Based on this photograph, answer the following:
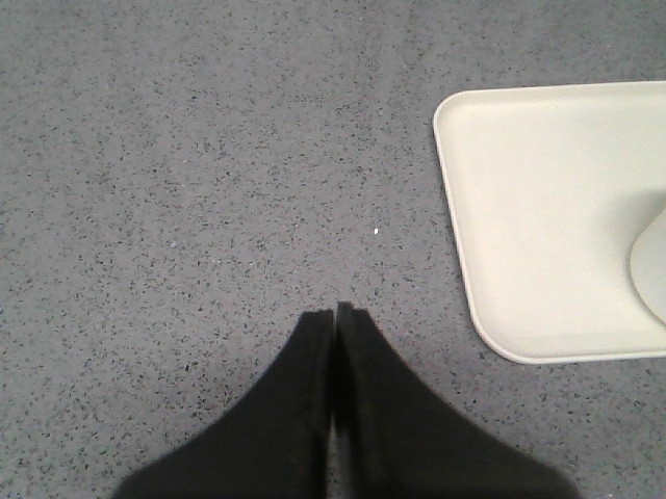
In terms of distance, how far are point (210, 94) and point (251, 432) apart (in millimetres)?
404

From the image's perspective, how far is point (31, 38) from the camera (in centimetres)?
47.5

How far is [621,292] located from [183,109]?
0.36 metres

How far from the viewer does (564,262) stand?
0.35m

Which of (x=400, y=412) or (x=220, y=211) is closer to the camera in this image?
(x=400, y=412)

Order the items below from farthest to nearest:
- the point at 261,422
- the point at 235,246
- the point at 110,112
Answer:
1. the point at 110,112
2. the point at 235,246
3. the point at 261,422

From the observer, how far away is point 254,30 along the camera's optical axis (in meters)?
0.48

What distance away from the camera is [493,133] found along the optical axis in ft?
1.33

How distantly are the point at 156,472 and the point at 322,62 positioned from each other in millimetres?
431

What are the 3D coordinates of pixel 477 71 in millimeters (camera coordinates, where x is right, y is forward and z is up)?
(124, 446, 135)

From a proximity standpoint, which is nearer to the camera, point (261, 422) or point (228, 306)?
point (261, 422)

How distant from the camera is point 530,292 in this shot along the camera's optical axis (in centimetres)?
33.9

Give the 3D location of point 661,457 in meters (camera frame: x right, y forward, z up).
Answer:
(0.184, 0.288, -0.131)

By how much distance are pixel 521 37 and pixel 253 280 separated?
0.33 m

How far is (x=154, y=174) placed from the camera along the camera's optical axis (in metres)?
0.39

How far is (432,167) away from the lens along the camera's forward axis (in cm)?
39.4

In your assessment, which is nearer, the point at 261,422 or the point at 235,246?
the point at 261,422

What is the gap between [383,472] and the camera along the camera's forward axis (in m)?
0.06

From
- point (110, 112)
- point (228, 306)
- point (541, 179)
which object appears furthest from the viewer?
point (110, 112)

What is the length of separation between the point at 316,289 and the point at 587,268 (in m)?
0.18

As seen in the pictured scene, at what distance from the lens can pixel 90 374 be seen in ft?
1.04

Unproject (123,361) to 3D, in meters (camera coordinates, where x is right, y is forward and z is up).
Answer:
(-0.131, 0.320, -0.084)

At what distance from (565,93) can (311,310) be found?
27.4 cm
